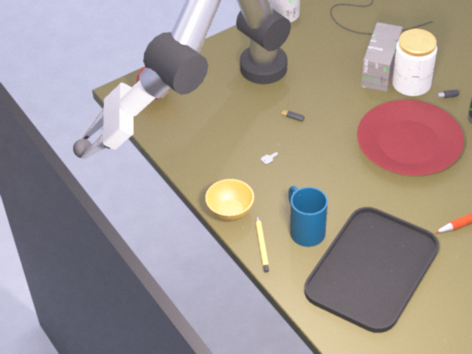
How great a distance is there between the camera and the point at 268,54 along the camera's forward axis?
221.9 cm

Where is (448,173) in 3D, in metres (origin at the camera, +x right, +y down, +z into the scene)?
(0.438, -0.007, 2.060)

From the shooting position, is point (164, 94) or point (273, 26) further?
point (273, 26)

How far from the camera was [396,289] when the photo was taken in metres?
1.864

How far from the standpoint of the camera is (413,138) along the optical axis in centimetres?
212.5

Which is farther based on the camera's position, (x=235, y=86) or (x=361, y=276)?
(x=235, y=86)

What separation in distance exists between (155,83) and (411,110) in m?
0.621

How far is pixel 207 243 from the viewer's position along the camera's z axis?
288.5cm

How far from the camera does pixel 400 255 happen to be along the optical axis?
191.7 cm

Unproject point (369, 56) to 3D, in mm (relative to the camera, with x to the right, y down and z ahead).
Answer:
(292, -264, 2190)

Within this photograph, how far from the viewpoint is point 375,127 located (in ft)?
7.024

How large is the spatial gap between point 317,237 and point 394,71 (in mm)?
490

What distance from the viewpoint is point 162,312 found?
151.9 cm

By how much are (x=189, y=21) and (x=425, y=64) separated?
575mm

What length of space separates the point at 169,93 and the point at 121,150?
36.56 inches

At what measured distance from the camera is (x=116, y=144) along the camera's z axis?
192.1cm

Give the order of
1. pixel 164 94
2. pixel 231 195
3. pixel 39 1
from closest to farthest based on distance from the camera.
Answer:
pixel 164 94, pixel 231 195, pixel 39 1

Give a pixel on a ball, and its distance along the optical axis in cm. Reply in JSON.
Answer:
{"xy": [81, 147], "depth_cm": 199.8}
